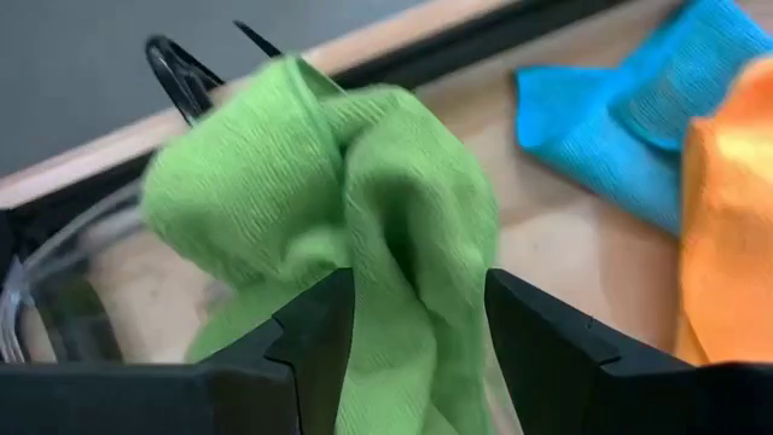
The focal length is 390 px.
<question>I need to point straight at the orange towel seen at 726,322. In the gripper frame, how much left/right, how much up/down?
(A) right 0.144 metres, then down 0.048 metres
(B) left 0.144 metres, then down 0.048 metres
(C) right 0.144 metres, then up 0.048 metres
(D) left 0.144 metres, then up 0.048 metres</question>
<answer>(A)</answer>
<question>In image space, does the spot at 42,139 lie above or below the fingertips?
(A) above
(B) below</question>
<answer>(A)</answer>
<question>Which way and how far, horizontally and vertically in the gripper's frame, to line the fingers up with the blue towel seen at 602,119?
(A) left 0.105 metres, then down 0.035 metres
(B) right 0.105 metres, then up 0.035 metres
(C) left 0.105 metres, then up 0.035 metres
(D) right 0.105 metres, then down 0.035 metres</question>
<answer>(B)</answer>
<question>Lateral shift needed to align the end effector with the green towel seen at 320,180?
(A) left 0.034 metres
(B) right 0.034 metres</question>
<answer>(A)</answer>
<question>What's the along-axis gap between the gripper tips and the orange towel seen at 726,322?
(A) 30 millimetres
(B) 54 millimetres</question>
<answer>(B)</answer>
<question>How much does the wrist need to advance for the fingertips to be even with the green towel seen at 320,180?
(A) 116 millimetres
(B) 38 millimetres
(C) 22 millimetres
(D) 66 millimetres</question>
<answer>(B)</answer>
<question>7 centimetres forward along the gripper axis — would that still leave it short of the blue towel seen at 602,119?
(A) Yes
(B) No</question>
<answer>(A)</answer>
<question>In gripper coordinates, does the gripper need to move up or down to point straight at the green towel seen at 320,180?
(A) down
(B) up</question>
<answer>(B)</answer>
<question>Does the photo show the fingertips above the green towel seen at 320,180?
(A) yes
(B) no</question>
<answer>(B)</answer>
